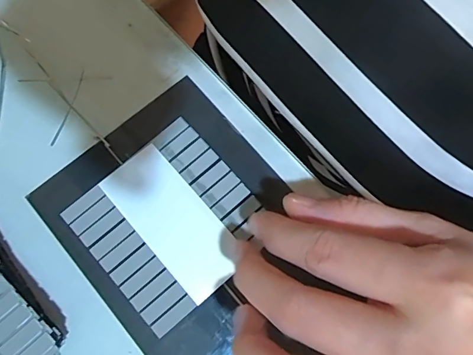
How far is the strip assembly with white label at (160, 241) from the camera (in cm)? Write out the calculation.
Endpoints: (108, 275), (234, 172)
Real size ≈ 8.2 cm
Size in pixels = √((234 − 108)² + (275 − 172)²) = 163 px
Focal length ≈ 420 px
Distance from the camera = focal length × real size ÷ size in pixels = 420 × 8.2 ÷ 163 = 21.1 cm
